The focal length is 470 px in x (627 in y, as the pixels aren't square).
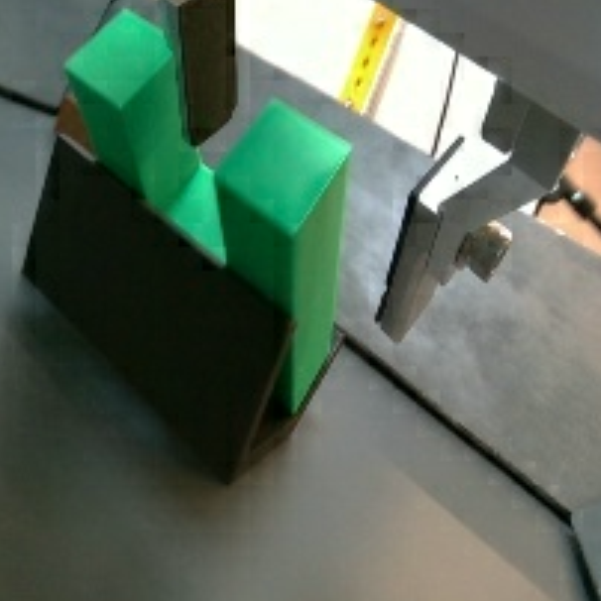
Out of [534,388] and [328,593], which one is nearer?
[328,593]

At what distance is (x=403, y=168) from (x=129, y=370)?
0.368 metres

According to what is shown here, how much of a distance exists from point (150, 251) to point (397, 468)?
0.156m

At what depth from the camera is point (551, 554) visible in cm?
27.3

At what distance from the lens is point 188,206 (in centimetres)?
18.9

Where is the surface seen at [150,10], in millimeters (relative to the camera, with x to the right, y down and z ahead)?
(-196, -284, 589)

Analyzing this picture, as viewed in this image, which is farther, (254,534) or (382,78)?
(382,78)

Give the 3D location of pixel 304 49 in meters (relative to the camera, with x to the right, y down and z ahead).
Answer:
(0.005, -0.253, 0.625)

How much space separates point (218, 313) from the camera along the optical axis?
160mm

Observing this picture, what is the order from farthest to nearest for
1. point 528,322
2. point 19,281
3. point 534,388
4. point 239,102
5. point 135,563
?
1. point 239,102
2. point 528,322
3. point 534,388
4. point 19,281
5. point 135,563

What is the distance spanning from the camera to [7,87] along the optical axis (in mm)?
431

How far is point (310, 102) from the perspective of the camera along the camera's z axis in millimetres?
519

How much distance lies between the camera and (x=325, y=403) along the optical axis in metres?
0.268

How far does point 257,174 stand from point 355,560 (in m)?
0.107

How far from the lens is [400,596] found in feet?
0.540

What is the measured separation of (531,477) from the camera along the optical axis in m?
0.341

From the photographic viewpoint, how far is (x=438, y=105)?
575 mm

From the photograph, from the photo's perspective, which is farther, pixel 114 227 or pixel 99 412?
pixel 114 227

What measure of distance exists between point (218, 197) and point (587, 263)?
0.408 meters

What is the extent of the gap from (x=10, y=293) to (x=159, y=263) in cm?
6.6

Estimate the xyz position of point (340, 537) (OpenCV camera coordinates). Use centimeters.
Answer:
(1.5, 6.5, 17.3)

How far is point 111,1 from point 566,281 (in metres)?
0.591

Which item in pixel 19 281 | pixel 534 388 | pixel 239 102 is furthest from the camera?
pixel 239 102
